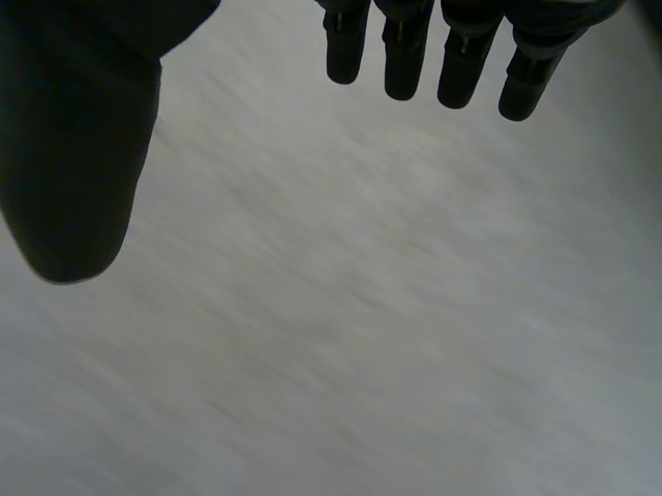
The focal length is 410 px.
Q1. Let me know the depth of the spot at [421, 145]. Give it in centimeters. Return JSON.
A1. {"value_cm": 79.0}

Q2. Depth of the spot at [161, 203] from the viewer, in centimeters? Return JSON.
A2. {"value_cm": 58.8}

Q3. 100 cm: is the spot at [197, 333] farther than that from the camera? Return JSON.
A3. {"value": false}

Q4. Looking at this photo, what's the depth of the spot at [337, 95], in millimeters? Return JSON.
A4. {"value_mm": 719}

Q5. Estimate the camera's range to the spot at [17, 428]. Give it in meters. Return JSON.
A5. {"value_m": 0.502}

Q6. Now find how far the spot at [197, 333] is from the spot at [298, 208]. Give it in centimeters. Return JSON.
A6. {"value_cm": 25.1}

